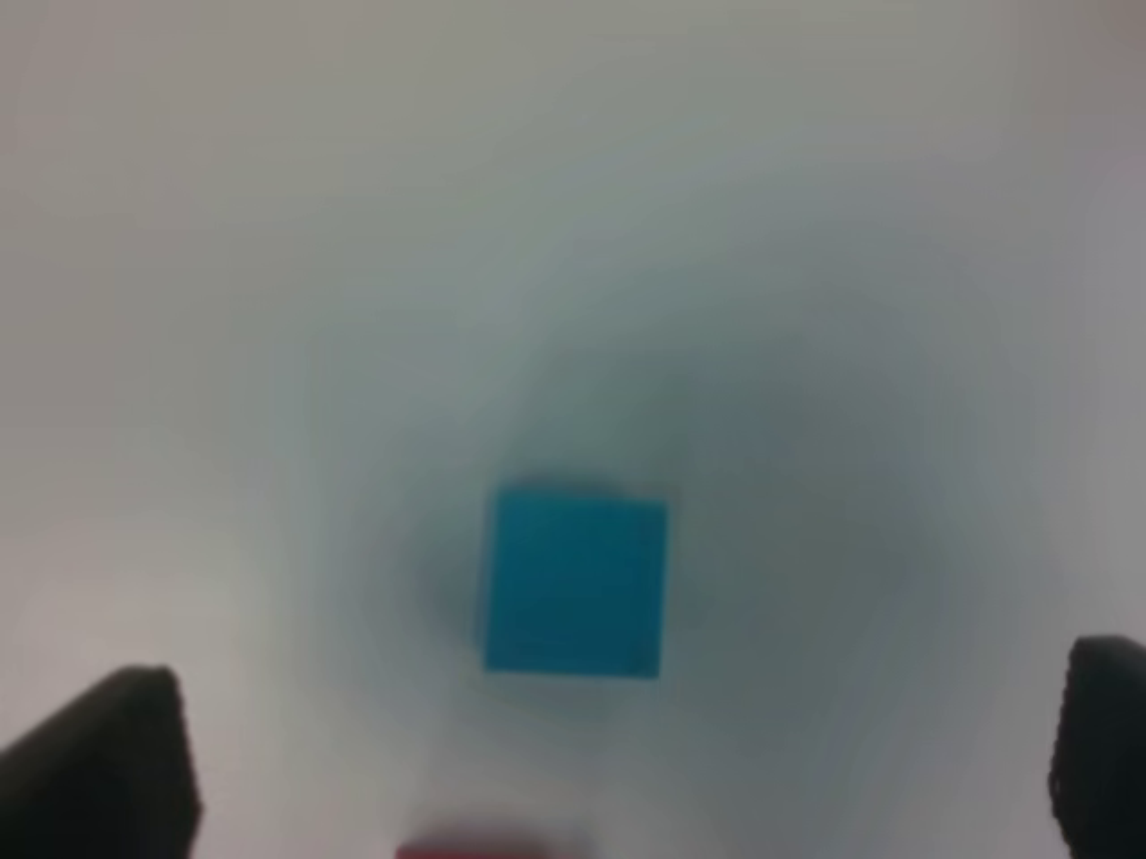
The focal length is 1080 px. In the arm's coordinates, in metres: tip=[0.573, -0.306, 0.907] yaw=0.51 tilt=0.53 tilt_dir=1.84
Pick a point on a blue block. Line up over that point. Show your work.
Blue block: at (575, 577)
Spot straight below the gripper: (518, 644)
Gap right in the picture ~ 0.013 m
Gap up in the picture ~ 0.015 m
Picture right, in the arm's axes = (cos(yaw), sin(yaw)) = (cos(0.51), sin(0.51)) = (0.873, 0.488)
Picture up, in the arm's axes = (-sin(yaw), cos(yaw)) = (-0.488, 0.873)
Move = gap right * picture right + gap up * picture up = 0.013 * (0.873, 0.488) + 0.015 * (-0.488, 0.873) = (0.004, 0.019) m
Target = tip + move = (0.573, -0.306) + (0.004, 0.019) = (0.577, -0.287) m
Length of the move = sqrt(0.004**2 + 0.019**2) = 0.019 m
Lined up to begin with (within 0.02 m)? 0.019 < 0.02, so yes
